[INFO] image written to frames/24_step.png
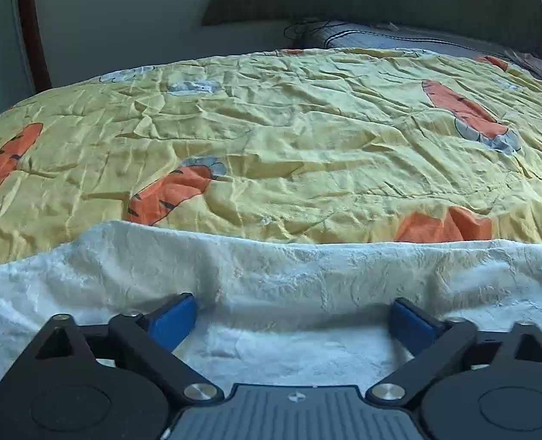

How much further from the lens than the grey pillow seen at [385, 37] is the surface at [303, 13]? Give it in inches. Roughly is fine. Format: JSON {"estimate_in": 9}
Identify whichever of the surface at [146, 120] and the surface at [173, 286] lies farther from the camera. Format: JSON {"estimate": "surface at [146, 120]"}
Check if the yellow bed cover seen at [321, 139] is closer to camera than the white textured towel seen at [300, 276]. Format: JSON {"estimate": false}
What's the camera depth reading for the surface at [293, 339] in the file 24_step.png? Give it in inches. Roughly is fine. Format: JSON {"estimate_in": 5}
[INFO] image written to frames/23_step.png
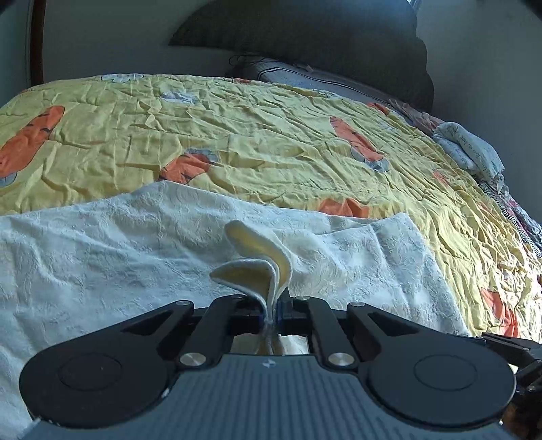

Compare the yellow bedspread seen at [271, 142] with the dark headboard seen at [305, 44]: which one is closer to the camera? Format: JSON {"estimate": "yellow bedspread"}
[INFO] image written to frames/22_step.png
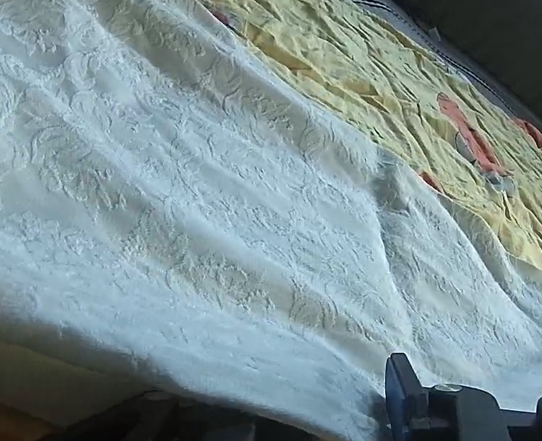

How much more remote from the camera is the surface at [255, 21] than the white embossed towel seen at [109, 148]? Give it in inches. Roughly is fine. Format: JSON {"estimate_in": 8}
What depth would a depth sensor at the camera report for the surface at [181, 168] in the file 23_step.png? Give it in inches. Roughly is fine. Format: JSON {"estimate_in": 10}
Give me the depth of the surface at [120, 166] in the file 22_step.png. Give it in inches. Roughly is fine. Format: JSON {"estimate_in": 6}
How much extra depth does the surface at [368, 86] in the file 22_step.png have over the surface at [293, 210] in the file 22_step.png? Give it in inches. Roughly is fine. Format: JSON {"estimate_in": 8}
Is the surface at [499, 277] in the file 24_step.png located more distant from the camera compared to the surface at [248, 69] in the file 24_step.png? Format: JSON {"estimate": false}
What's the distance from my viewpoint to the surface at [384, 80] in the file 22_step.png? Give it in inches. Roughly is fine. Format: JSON {"estimate_in": 18}
